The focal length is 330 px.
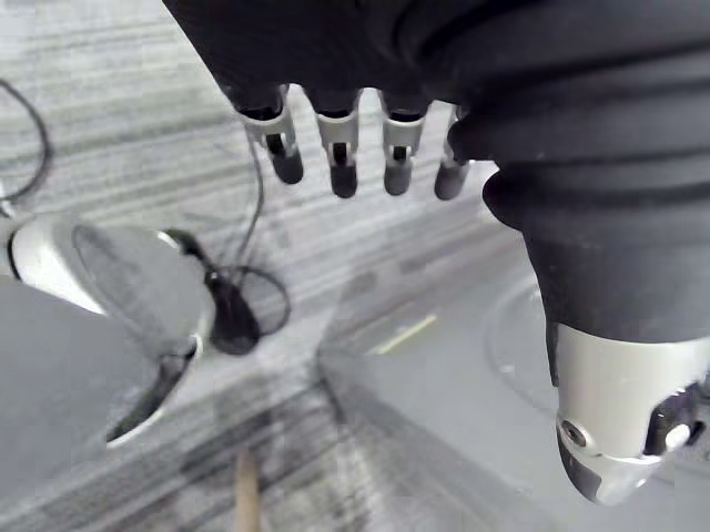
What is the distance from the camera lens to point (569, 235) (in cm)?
5.9

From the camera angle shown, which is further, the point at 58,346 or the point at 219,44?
the point at 58,346

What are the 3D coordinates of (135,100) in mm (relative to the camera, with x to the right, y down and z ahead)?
(-300, -231, 443)

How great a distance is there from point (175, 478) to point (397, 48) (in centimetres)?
54.0

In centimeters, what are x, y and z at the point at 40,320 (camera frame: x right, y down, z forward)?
(-13.9, 1.9, 14.4)

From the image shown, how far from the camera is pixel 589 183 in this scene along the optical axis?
5.3 centimetres

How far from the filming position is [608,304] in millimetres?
62

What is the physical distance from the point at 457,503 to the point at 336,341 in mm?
329

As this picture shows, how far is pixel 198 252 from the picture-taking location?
1.514 feet

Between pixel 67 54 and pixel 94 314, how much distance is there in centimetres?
45.5

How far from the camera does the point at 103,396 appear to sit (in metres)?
0.17

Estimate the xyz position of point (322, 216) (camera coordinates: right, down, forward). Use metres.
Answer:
(-0.067, -0.095, 0.538)

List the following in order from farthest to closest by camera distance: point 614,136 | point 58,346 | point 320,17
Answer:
1. point 58,346
2. point 320,17
3. point 614,136

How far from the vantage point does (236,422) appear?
1.537ft

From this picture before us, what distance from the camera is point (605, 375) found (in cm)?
7.0

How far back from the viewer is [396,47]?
0.07 metres

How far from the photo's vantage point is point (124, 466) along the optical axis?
41.7 centimetres

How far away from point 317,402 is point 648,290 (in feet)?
1.68

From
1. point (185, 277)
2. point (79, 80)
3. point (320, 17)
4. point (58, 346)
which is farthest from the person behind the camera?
point (79, 80)

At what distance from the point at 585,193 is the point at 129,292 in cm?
22.2

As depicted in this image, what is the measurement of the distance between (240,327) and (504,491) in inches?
15.59

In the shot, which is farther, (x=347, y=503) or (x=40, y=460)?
(x=347, y=503)
